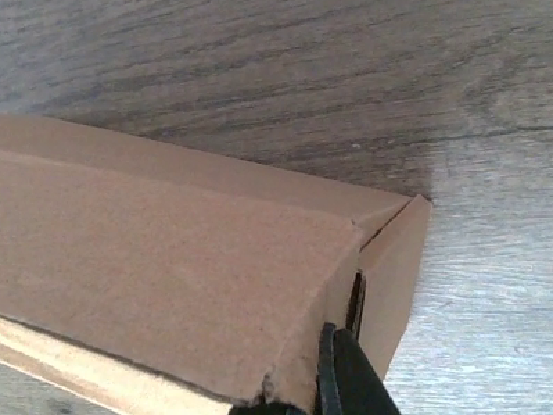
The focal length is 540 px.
**Question:** Distance between end-effector fingertips and the box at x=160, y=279? No need to be exact. Spell it out.
**Answer:** Three centimetres

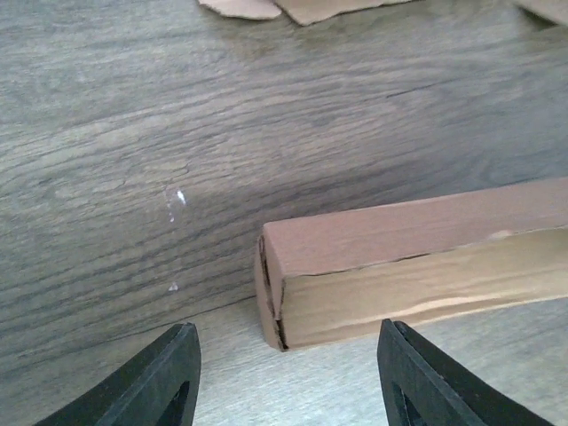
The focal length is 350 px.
**Question:** Distance between end-effector fingertips and the box at x=432, y=279? No need to be exact. Spell it out.
**Answer:** Nine centimetres

